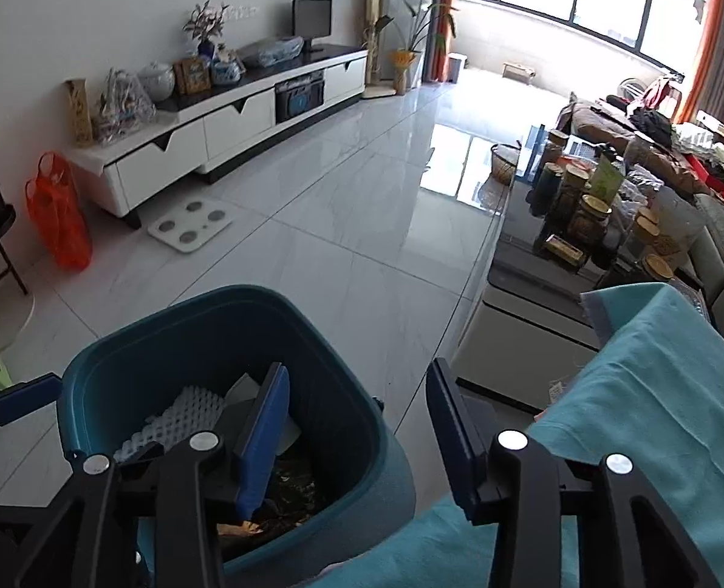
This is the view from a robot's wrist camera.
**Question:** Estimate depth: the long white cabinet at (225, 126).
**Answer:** about 151.3 centimeters

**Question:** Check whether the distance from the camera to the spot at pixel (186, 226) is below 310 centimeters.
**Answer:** yes

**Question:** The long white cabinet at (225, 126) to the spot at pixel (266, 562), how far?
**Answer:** about 173.3 centimeters

